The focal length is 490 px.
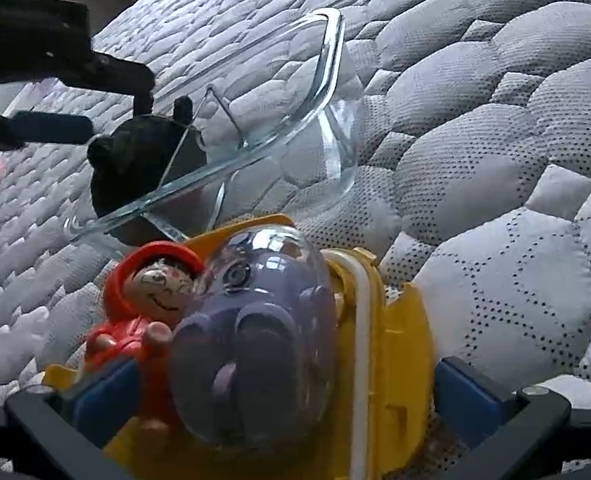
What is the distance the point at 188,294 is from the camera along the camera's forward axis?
212mm

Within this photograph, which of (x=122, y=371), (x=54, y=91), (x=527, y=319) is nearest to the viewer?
(x=122, y=371)

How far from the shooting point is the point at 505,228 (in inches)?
6.94

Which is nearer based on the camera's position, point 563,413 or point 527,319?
point 563,413

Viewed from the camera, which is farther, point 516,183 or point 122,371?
point 516,183

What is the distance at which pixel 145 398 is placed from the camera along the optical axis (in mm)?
190

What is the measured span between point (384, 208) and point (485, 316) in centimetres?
8.0

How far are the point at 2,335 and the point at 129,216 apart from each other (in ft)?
0.840

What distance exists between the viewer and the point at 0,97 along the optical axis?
4.757 ft

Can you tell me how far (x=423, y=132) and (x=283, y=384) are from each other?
14.8 centimetres

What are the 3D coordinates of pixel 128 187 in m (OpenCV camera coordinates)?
(-0.097, -0.031, 0.277)

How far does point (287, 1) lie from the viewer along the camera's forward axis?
485 mm

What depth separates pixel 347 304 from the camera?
194mm

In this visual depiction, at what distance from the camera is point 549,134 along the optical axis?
0.617 feet

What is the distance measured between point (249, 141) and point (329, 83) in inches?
5.41

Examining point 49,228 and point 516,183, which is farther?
point 49,228

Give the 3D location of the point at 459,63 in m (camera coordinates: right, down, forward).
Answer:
(0.092, -0.099, 0.256)

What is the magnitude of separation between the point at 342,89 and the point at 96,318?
0.221m

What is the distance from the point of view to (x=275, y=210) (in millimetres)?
271

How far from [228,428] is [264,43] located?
1.208ft

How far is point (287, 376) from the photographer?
15.6 cm

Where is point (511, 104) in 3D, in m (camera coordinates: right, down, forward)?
(0.102, -0.064, 0.213)

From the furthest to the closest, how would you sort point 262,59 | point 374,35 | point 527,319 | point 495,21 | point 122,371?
point 262,59 → point 374,35 → point 495,21 → point 527,319 → point 122,371
